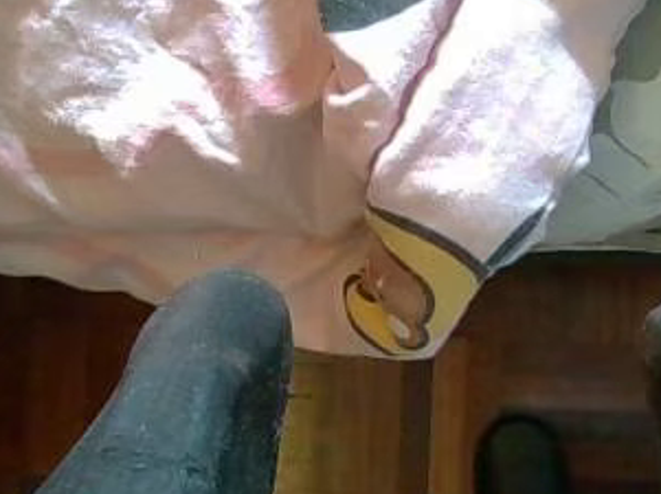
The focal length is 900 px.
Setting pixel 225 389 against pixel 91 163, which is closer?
pixel 225 389

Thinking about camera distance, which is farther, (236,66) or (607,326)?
(607,326)

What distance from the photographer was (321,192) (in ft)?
0.929

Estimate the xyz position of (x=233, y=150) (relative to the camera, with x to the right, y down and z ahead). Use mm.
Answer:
(-30, -30, 275)

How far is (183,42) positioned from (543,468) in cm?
49.0

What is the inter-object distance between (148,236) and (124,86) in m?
0.061

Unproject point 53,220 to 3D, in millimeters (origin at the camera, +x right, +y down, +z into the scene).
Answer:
(-98, -9, 321)

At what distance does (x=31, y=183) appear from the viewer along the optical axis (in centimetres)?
30.9

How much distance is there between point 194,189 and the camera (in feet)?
0.952

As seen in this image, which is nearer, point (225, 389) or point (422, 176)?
point (225, 389)

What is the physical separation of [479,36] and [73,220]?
0.164 metres

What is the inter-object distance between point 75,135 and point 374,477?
0.472 meters

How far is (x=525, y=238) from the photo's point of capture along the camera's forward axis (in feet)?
0.804

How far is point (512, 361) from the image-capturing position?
0.679 metres

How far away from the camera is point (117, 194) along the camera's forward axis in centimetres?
30.1

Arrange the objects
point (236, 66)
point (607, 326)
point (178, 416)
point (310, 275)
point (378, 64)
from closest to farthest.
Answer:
point (178, 416) → point (378, 64) → point (236, 66) → point (310, 275) → point (607, 326)

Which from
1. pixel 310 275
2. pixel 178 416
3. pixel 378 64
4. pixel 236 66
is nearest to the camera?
pixel 178 416

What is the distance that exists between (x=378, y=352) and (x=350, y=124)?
3.78 inches

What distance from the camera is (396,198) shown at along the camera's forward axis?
23.7cm

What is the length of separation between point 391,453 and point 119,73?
1.577ft

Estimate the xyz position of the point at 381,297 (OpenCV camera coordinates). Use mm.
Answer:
(16, 16, 277)

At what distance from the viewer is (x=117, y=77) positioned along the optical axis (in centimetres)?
27.9

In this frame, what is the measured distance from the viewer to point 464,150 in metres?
0.231
